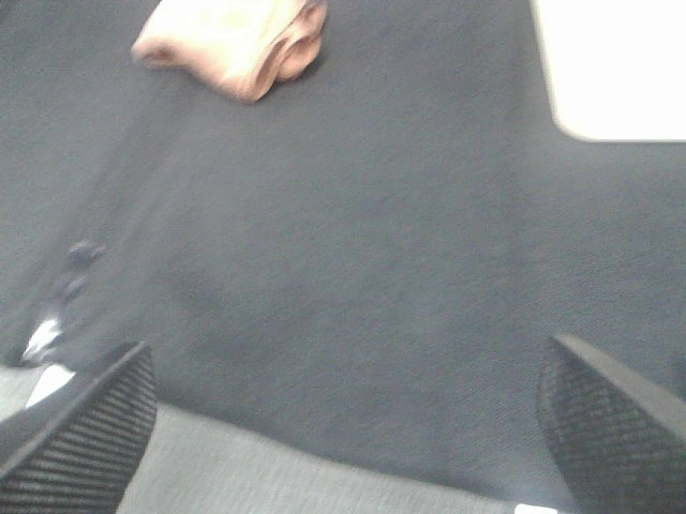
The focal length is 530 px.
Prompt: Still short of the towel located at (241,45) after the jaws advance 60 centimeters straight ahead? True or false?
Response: false

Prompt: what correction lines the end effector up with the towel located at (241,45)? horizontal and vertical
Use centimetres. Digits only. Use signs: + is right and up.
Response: (-8, 6)

